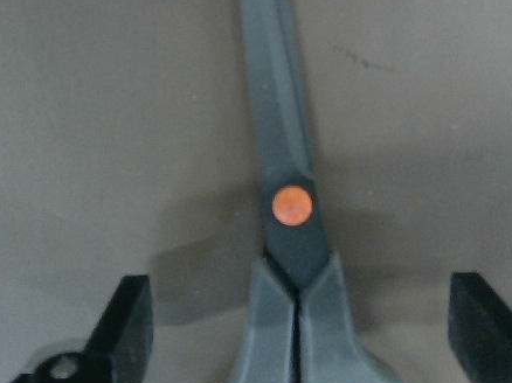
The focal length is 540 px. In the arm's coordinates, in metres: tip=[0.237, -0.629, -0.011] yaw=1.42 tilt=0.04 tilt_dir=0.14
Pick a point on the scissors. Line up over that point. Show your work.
Scissors: at (303, 364)
Spot straight below the gripper: (297, 332)
Offset right in the picture ≈ 0.001 m
Offset up in the picture ≈ -0.005 m
Picture right, in the arm's axes = (cos(yaw), sin(yaw)) = (cos(1.42), sin(1.42)) = (0.150, 0.989)
Picture up, in the arm's axes = (-sin(yaw), cos(yaw)) = (-0.989, 0.150)
Move = offset right × picture right + offset up × picture up = 0.001 × (0.150, 0.989) + (-0.005) × (-0.989, 0.150) = (0.005, 0.000) m
Target = tip + move = (0.237, -0.629) + (0.005, 0.000) = (0.242, -0.629) m
Distance to move = √(0.005² + 0.000²) = 0.005 m
Lined up already (within 0.02 m)? 0.005 < 0.02, so yes
